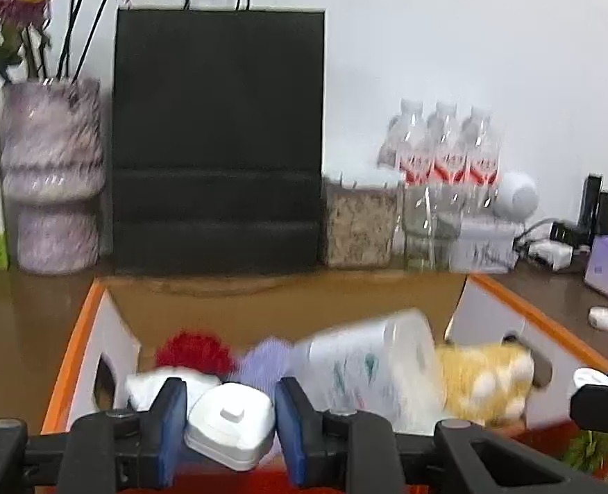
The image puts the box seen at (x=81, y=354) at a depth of 28 centimetres.
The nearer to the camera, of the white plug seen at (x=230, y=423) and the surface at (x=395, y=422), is the white plug seen at (x=230, y=423).
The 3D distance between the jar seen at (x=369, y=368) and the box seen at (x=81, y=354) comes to 17 centimetres.
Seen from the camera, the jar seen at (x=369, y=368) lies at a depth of 30 centimetres.
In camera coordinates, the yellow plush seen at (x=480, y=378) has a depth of 31 centimetres.
